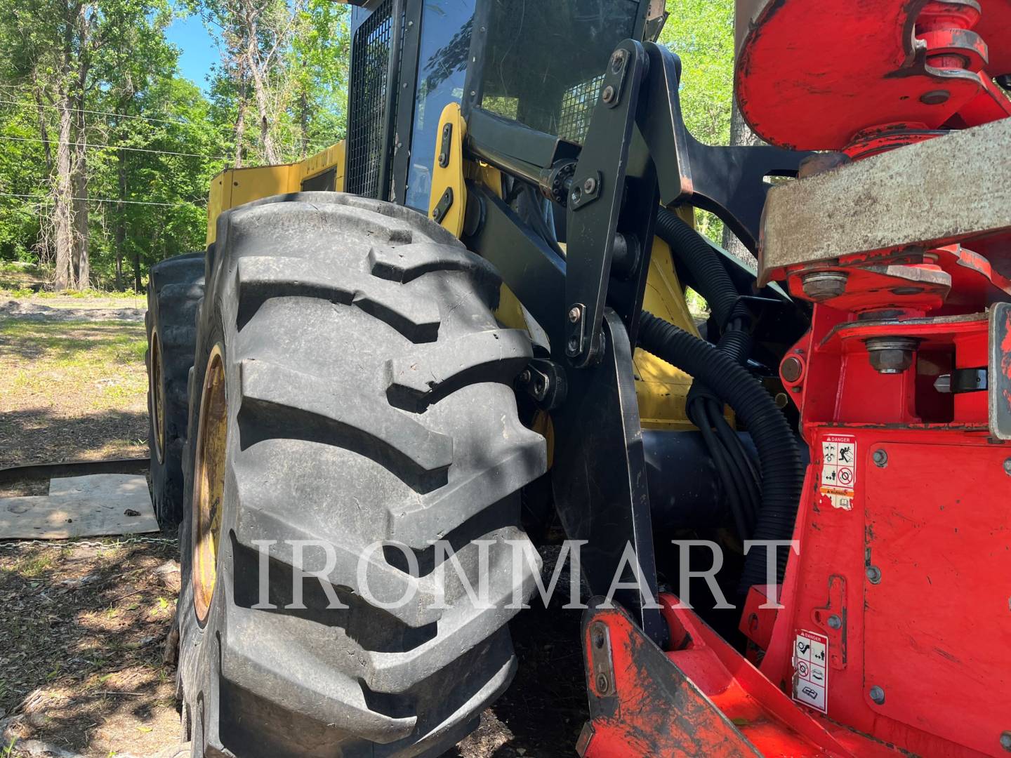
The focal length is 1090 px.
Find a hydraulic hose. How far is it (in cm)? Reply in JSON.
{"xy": [756, 422], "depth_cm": 240.9}
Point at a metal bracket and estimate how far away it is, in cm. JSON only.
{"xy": [609, 478], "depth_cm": 215.7}
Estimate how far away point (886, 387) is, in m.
1.884
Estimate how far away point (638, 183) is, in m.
2.213
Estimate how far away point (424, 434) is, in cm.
195.2
